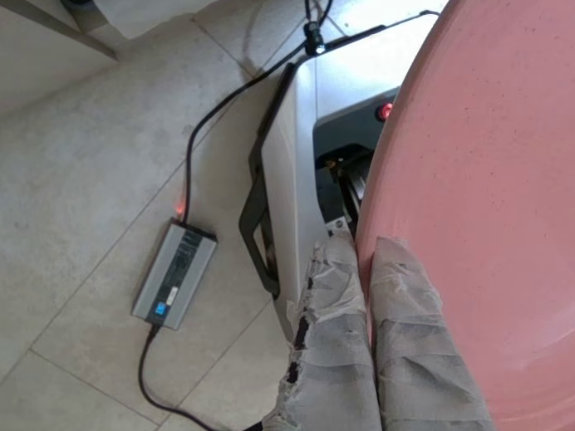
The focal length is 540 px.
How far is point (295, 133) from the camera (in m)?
0.841
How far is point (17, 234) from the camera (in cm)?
102.8
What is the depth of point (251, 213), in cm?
93.9
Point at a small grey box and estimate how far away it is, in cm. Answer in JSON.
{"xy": [185, 252], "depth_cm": 107.0}
